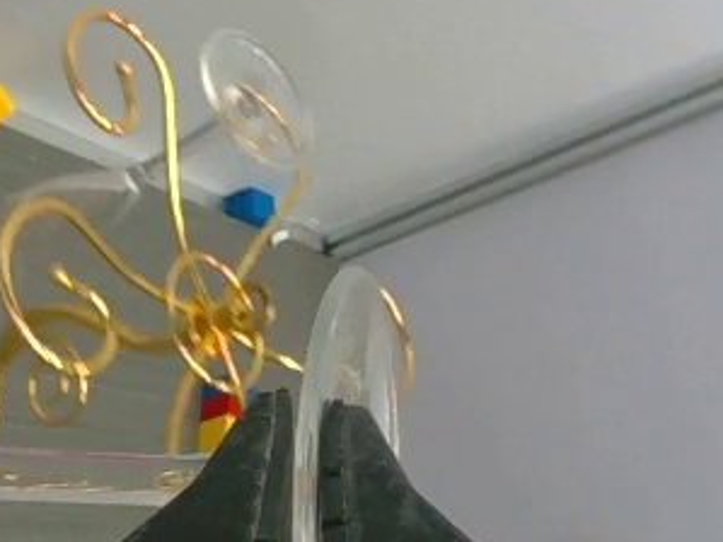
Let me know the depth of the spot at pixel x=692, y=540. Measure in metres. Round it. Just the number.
0.95
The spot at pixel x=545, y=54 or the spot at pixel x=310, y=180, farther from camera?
spot at pixel x=310, y=180
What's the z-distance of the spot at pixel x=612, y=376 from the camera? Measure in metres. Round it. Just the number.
1.02
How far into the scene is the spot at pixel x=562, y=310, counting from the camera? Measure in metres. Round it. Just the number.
1.06
